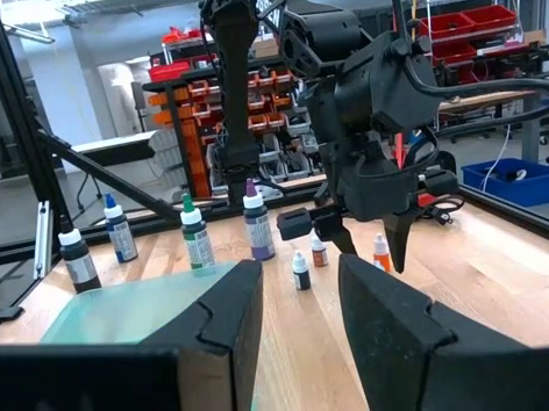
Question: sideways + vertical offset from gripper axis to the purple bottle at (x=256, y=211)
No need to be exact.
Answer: 2 centimeters left, 14 centimeters down

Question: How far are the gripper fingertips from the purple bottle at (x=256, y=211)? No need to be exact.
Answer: approx. 43 centimeters

